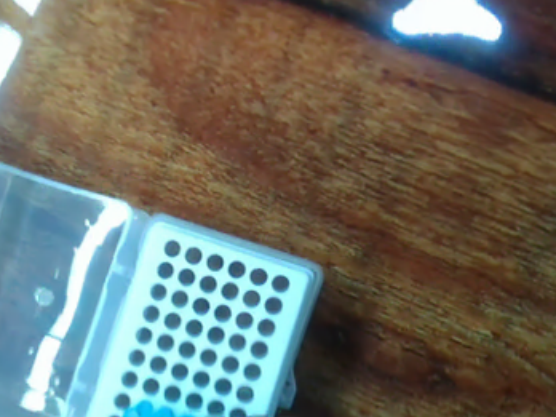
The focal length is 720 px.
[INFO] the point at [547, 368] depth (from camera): 376 mm
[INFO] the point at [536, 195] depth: 382 mm
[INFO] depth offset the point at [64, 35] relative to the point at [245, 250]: 63 mm
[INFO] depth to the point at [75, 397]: 371 mm
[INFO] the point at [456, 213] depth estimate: 382 mm
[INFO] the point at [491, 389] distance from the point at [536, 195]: 103 mm
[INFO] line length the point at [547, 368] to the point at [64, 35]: 310 mm
